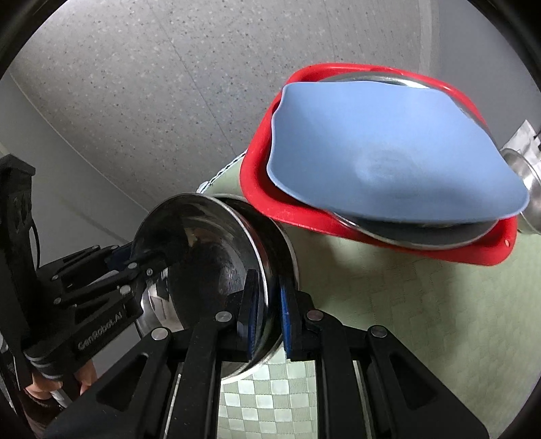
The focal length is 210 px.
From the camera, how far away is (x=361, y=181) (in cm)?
15.9

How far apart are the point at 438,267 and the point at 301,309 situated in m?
0.147

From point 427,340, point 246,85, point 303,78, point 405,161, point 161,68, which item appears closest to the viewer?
point 427,340

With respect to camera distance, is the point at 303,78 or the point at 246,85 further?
the point at 246,85

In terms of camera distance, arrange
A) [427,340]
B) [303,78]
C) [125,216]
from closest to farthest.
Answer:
[427,340], [303,78], [125,216]

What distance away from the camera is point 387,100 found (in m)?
0.156

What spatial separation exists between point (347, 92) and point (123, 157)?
3.796 ft

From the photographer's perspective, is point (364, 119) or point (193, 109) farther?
point (193, 109)

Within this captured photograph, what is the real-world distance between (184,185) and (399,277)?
51.63 inches

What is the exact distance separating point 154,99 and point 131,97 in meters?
0.114

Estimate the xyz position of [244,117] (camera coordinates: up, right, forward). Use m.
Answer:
(0.491, -0.126, 0.905)

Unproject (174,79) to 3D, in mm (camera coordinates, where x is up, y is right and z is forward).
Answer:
(582, -390, 638)

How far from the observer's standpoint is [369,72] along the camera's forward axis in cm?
16.3

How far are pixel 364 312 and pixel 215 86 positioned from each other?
920 millimetres

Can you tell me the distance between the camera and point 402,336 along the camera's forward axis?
12.3cm

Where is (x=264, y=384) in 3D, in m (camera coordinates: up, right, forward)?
(-0.148, -0.005, 0.142)

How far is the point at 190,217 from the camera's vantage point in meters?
0.164

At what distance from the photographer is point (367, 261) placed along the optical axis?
0.524 ft

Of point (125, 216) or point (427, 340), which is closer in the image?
point (427, 340)

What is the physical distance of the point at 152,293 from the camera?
170mm

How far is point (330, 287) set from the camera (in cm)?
15.7

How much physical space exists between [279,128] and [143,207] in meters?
1.529

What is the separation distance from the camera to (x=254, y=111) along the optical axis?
2.905ft
